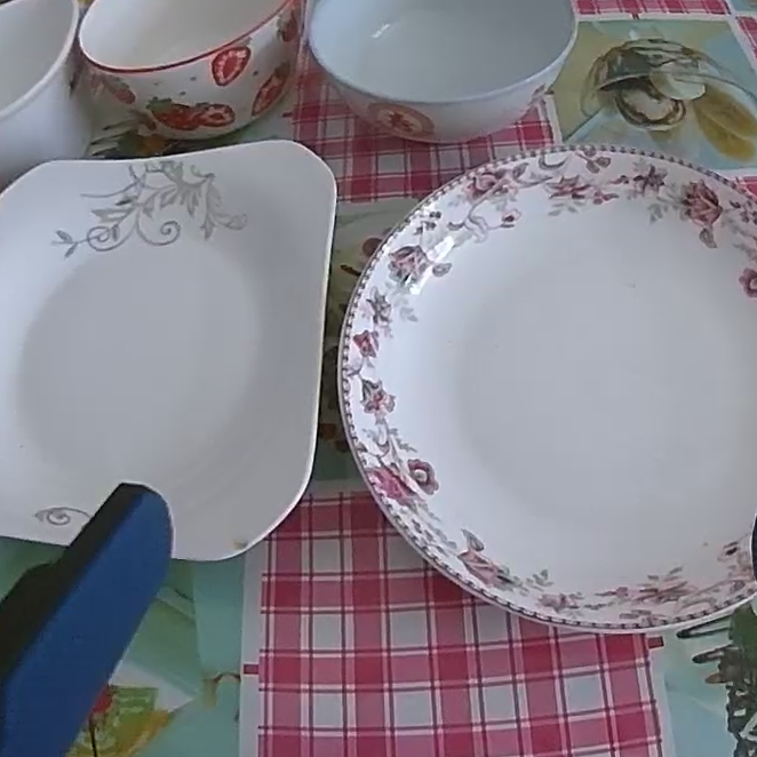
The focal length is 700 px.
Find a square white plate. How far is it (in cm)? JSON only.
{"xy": [141, 308], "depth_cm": 26.6}
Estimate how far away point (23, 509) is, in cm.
20.5
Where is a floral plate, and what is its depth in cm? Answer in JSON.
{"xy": [591, 355], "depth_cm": 25.0}
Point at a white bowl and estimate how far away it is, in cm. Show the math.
Pixel: (439, 45)
Opposite edges: (310, 45), (572, 45)
Size in the image = 572 - 310 = 262 px
True size ≈ 11.1 cm
Distance from the camera = focal length * true size / size in the image = 700 * 11.1 / 262 = 29.7 cm
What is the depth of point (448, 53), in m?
0.311
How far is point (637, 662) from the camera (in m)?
0.191
